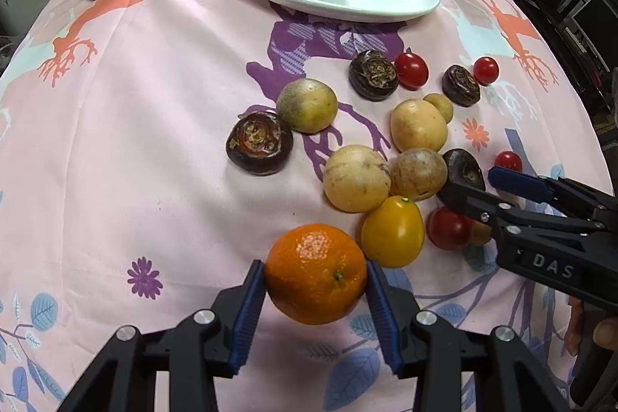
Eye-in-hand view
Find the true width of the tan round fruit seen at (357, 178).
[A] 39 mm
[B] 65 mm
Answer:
A
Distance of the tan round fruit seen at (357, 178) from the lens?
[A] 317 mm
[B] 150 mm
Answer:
B
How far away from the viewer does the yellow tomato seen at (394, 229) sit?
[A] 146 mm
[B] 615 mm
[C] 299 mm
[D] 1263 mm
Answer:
A
